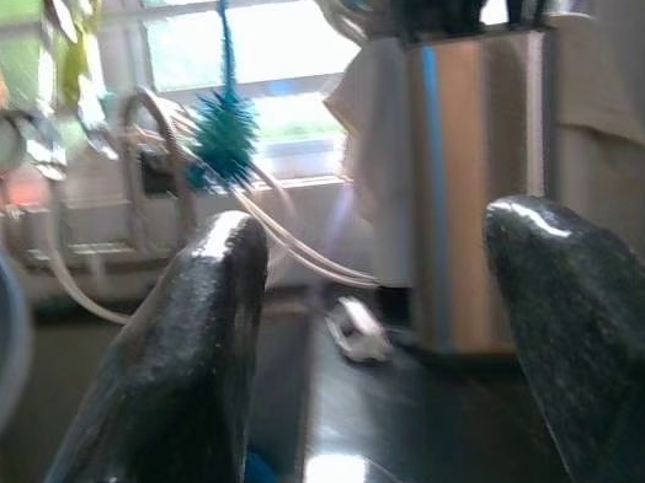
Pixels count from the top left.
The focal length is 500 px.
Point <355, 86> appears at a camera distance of 446 millimetres.
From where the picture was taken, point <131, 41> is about 641 millimetres away.
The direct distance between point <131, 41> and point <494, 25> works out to 486 millimetres.
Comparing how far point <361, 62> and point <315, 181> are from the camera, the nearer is point <361, 62>.
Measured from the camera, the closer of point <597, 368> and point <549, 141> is point <597, 368>.
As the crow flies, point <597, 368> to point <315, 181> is 538 millimetres.
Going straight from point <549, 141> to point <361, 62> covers 186 millimetres.
